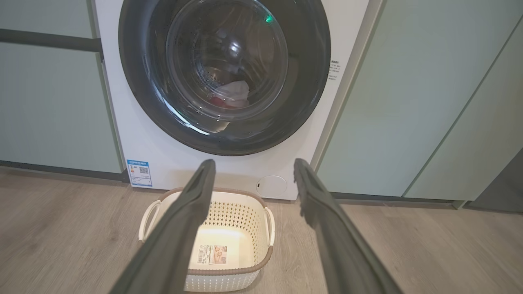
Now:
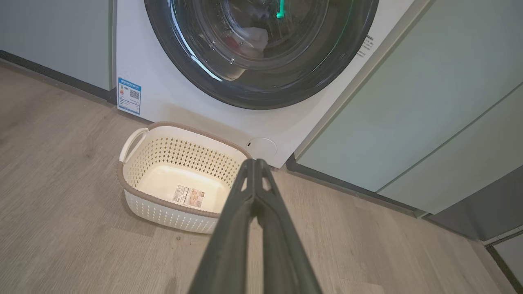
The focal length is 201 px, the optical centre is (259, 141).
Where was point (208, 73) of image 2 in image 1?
[203, 133]
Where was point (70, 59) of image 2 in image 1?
[82, 155]
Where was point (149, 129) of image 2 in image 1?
[161, 200]
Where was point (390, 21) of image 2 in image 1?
[346, 42]
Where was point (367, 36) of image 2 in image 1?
[332, 62]
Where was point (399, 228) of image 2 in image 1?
[442, 226]
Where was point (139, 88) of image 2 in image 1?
[146, 164]
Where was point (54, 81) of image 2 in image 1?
[73, 177]
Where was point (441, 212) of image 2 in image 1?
[480, 196]
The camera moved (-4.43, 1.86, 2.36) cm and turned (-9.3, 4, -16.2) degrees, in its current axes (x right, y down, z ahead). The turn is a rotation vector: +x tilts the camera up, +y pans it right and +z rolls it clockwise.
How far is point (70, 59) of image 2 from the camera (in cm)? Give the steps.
Same point in image 1: (82, 155)
Lens distortion: too large to triangulate
Depth ≈ 54.5 cm
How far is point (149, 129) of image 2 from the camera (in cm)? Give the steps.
Same point in image 1: (161, 200)
Lens distortion: small
Corrected for the turn = (161, 200) rotated by (9.3, -4, 16.2) degrees = (137, 136)
Disparity in x = 137 - 149 = -12 px
Pixels from centre = 137 - 259 = -122 px
Depth = (focal length · move right - pixels from centre · move ahead) / disparity = (201 · (-4.43) - (-122) · 2.36) / (-12) = (-890.43 - (-287.92)) / (-12) = -602.51 / (-12) = 50.2 cm
